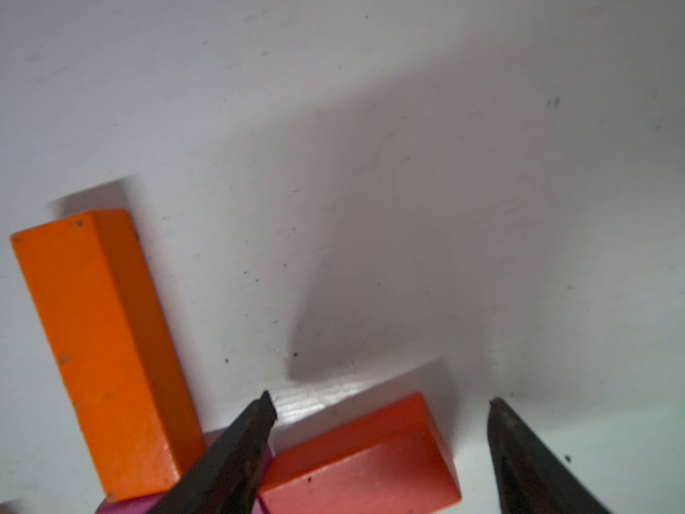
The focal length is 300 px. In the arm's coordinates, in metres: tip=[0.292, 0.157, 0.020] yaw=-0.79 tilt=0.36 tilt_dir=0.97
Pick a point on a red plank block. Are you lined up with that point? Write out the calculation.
Red plank block: pixel (360, 460)
Spot straight below the gripper: (375, 392)
Offset right in the picture: about -0.004 m
Offset up in the picture: about -0.013 m
Picture right, in the arm's axes = (cos(yaw), sin(yaw)) = (cos(-0.79), sin(-0.79)) = (0.704, -0.710)
Picture up, in the arm's axes = (-sin(yaw), cos(yaw)) = (0.710, 0.704)
Move = offset right * picture right + offset up * picture up = -0.004 * (0.704, -0.710) + (-0.013) * (0.710, 0.704) = (-0.012, -0.006) m
Goal = tip + move = (0.292, 0.157) + (-0.012, -0.006) = (0.280, 0.151) m
Length of the move = sqrt((-0.012)^2 + (-0.006)^2) = 0.013 m
Lined up (within 0.02 m)? 0.013 < 0.02, so yes
